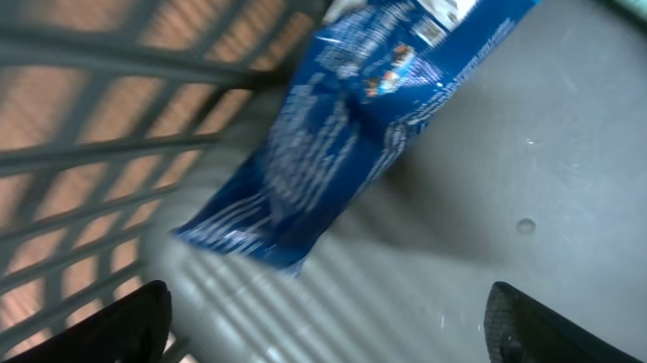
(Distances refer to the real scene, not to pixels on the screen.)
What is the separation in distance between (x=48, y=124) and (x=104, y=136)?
1.7cm

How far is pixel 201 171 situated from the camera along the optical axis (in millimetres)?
164

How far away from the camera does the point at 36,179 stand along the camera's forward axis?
0.092 m

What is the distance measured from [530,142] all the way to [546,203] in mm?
26

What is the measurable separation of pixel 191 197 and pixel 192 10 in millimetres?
112

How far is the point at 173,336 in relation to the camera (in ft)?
0.634

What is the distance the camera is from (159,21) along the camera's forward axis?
77 millimetres

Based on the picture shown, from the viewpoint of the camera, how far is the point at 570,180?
0.424ft

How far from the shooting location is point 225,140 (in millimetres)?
154

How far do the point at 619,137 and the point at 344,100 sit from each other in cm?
10.1

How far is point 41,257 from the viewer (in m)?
0.124

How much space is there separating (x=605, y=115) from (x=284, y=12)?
0.388ft

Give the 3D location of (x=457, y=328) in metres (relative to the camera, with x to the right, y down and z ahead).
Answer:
(0.064, 0.070, 0.160)

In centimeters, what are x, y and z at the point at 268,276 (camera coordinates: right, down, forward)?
(-3.0, 5.2, 18.3)

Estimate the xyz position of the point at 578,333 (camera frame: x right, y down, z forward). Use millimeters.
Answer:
(49, 29, 64)

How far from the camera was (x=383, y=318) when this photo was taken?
0.170 meters

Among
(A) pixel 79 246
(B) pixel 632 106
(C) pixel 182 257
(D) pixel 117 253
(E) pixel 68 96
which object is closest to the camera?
(E) pixel 68 96

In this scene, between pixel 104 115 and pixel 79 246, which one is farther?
pixel 79 246

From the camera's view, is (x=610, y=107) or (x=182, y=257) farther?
(x=182, y=257)

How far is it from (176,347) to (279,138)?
0.483 ft

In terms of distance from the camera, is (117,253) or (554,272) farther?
(117,253)

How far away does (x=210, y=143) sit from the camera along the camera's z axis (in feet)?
0.488

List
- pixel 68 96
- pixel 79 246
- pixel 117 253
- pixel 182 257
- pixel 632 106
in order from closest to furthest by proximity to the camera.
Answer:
pixel 68 96 < pixel 632 106 < pixel 79 246 < pixel 117 253 < pixel 182 257
